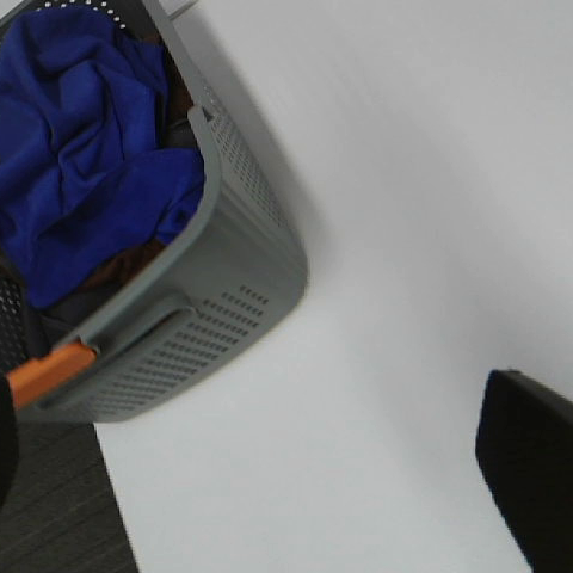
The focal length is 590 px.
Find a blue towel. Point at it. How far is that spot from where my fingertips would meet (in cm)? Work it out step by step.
Where the fingertips would meet: pixel (246, 415), depth ≈ 12.1 cm
Blue towel: pixel (71, 173), depth ≈ 51.2 cm
Ahead = object depth − fingertip depth = 51.2 − 12.1 = 39.1 cm
Right of the fingertips ≈ -15.2 cm
Down from the fingertips ≈ -10.7 cm
Straight-line distance = √(ahead² + right² + down²) = √(39.1² + (-15.2)² + (-10.7)²) = 43.3 cm
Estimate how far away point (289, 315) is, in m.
0.479
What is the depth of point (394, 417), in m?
0.421
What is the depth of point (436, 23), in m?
0.509
